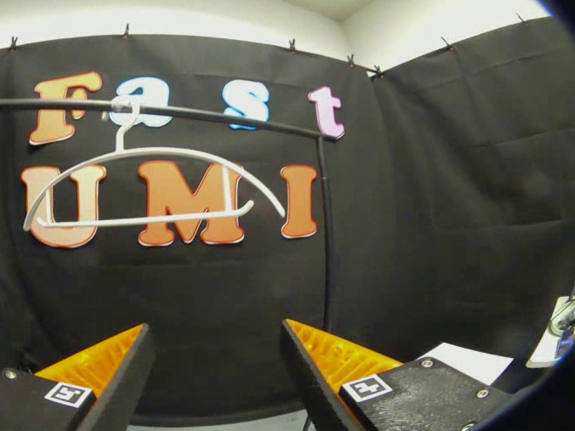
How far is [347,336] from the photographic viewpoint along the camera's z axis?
1211mm

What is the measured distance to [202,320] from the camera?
3.031 feet

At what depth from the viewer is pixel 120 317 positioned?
2.606 feet

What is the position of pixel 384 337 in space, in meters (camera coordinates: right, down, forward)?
(0.590, 0.754, 1.311)

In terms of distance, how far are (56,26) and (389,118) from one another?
209.8 cm

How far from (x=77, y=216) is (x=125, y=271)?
0.29 m

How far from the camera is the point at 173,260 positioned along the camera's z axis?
89.8 centimetres

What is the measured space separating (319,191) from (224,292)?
0.62 metres

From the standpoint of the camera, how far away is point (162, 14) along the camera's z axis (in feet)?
4.22

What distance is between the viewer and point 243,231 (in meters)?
1.03

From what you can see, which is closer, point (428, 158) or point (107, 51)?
point (107, 51)

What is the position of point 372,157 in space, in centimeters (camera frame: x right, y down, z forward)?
(45.9, -32.7, 136.2)

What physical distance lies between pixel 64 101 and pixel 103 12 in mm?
1688

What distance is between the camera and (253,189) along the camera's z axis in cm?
105.3

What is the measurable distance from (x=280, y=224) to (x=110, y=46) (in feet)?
3.85

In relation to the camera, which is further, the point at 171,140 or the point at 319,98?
the point at 319,98

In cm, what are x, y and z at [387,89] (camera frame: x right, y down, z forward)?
(65.0, -80.2, 138.8)

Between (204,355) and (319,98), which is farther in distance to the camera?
(319,98)

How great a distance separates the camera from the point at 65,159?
722 millimetres

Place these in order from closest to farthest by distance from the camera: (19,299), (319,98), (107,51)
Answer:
(19,299), (107,51), (319,98)

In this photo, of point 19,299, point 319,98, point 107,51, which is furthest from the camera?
point 319,98

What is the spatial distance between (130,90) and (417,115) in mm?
1386

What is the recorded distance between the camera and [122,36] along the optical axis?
80.4cm
